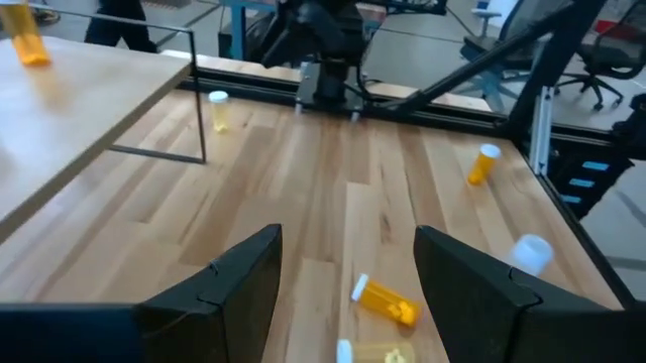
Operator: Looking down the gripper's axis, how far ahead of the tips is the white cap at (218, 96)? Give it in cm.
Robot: around 41.1 cm
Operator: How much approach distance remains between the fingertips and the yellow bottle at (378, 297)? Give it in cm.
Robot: around 16.0 cm
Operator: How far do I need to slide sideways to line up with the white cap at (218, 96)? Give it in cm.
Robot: 17.3 cm to the left
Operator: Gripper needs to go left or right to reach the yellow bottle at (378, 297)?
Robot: right
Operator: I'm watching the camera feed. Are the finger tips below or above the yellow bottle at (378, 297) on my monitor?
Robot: above
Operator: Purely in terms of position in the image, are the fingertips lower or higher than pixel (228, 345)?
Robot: higher
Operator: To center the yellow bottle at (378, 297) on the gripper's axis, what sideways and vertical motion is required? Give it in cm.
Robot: 4.0 cm to the right / 15.3 cm down
